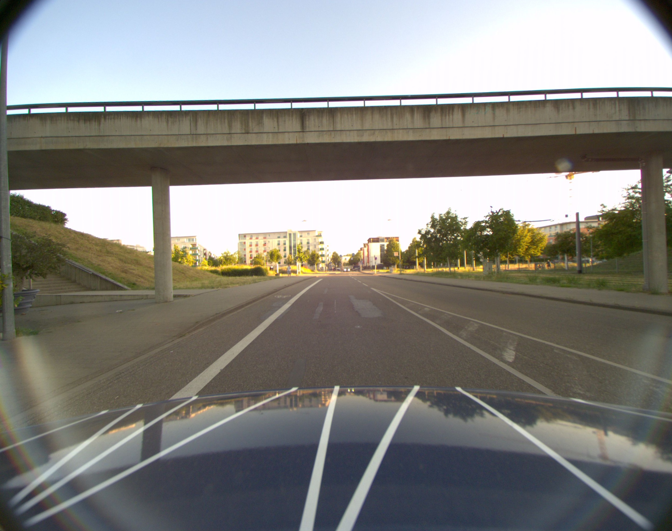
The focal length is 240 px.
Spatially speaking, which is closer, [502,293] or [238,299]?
[238,299]

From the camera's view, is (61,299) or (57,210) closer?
(61,299)

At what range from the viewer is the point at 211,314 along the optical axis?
25.1ft

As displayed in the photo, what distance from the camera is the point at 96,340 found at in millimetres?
5278

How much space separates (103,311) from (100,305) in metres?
2.82

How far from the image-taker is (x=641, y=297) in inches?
376

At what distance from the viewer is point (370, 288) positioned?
16.3m

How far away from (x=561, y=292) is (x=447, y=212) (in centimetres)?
1675

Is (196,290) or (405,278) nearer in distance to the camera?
(196,290)

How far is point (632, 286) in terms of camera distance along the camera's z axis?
42.3ft

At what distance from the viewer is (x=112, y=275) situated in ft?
51.4

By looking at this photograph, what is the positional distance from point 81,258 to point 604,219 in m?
44.1

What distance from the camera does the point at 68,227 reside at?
20.6m

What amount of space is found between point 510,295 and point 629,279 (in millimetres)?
14267

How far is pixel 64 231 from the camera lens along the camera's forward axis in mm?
19018

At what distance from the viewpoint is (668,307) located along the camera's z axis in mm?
7768

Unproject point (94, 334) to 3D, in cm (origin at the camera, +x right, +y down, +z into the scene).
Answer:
(-596, 162, 580)

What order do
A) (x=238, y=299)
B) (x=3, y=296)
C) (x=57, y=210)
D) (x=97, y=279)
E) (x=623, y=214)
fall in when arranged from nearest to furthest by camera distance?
(x=3, y=296), (x=238, y=299), (x=97, y=279), (x=57, y=210), (x=623, y=214)

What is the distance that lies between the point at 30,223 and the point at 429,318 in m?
27.8

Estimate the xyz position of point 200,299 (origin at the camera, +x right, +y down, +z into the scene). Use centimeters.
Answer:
(-650, 149, 1121)

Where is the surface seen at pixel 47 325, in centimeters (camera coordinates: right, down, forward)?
(-848, 168, 691)

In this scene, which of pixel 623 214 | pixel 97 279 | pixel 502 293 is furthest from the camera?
pixel 623 214

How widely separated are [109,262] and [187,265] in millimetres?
11769
